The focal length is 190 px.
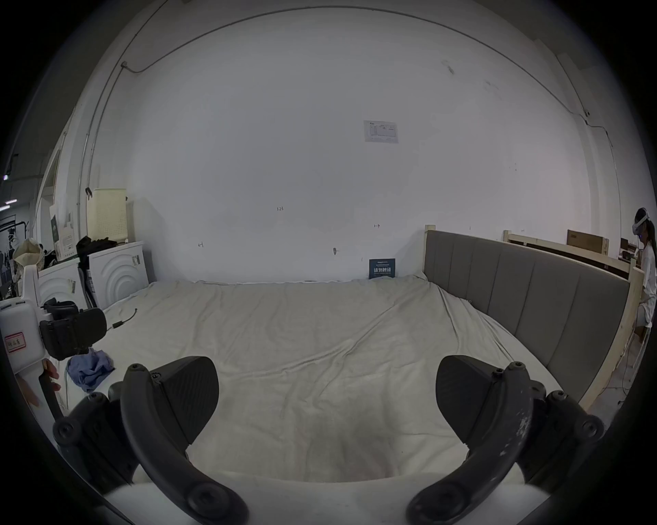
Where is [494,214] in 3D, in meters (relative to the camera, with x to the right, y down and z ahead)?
(1.310, -0.389, 1.140)

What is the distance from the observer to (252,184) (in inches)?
44.76

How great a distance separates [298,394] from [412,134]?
58.74 inches

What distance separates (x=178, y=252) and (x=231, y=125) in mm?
1036

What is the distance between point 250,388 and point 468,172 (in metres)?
1.706

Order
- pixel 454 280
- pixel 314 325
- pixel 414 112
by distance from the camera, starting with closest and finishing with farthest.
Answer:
pixel 314 325
pixel 454 280
pixel 414 112

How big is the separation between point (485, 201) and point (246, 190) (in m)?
1.737

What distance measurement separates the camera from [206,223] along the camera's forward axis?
119.1 cm

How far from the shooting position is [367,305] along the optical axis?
807 mm

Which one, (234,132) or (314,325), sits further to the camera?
(234,132)

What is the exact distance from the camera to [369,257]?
4.049 feet

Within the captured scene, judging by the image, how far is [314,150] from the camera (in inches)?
42.85

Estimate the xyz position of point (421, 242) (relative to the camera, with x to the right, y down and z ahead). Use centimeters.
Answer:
(61.8, -13.9, 120.6)

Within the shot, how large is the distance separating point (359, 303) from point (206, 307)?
2.336 ft

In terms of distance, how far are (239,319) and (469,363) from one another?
777 millimetres

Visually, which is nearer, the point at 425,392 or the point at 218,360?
the point at 425,392

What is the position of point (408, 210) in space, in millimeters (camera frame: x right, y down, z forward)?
(518, -345, 1164)

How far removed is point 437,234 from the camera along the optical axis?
37.77 inches

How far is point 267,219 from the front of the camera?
3.896ft

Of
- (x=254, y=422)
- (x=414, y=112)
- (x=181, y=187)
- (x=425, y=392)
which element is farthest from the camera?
(x=181, y=187)

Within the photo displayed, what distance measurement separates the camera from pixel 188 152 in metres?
1.067

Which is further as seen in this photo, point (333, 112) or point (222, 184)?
point (222, 184)

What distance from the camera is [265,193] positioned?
3.776 ft
